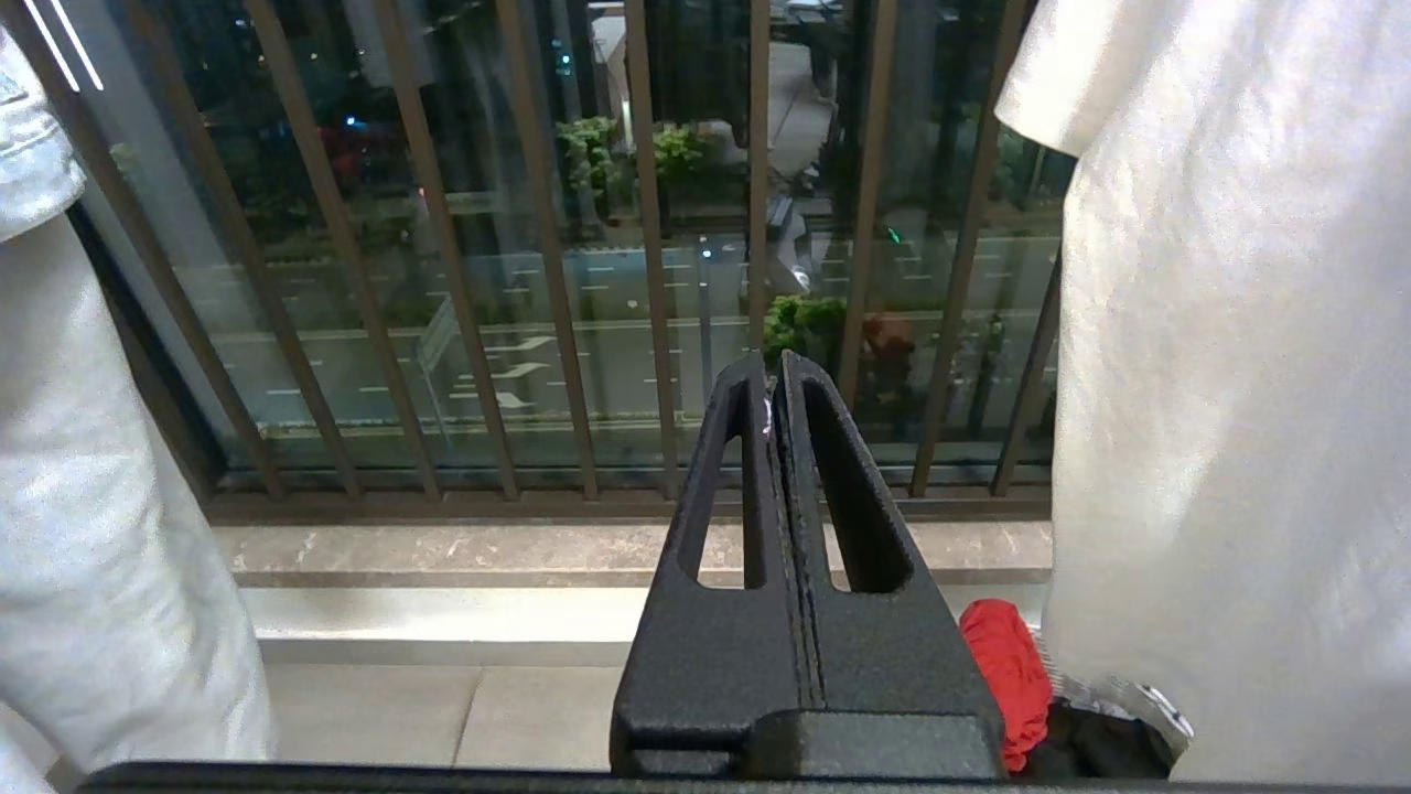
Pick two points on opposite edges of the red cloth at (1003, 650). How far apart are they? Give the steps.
True size ≈ 16.9 cm
Edge pixels: (986, 599), (1035, 744)
Apparent size = √((1035 - 986)² + (744 - 599)²) = 153 px
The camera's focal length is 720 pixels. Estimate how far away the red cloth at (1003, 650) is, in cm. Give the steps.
Depth = focal length × true size / apparent size = 720 × 16.9 / 153 = 79.5 cm
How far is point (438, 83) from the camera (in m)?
0.838
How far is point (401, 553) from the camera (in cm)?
115.0
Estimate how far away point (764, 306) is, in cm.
99.5
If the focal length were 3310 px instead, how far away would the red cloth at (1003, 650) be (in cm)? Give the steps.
Depth = focal length × true size / apparent size = 3310 × 16.9 / 153 = 365.6 cm
